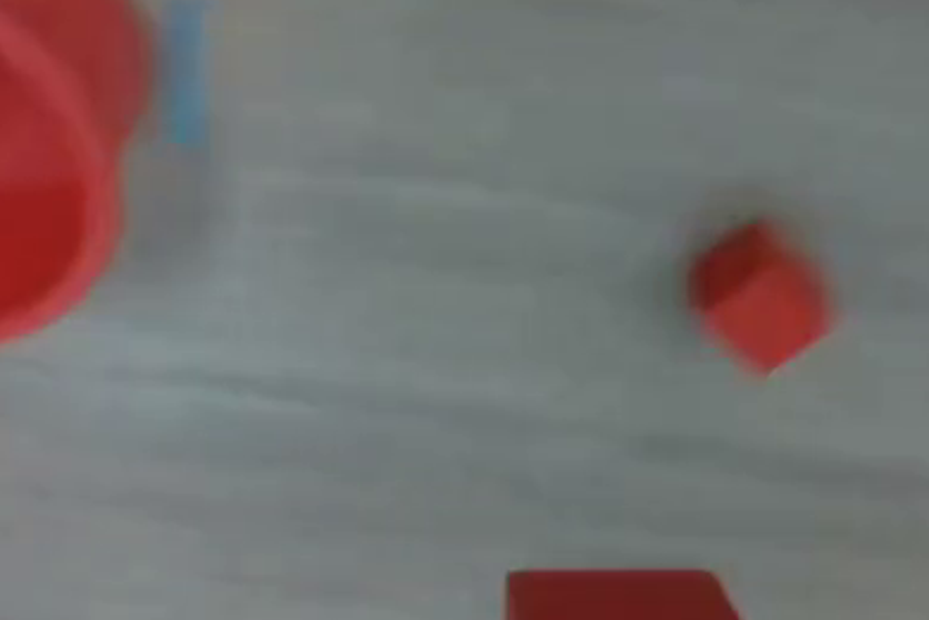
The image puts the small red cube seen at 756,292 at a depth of thirty-seven centimetres.
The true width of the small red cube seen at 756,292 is four centimetres.
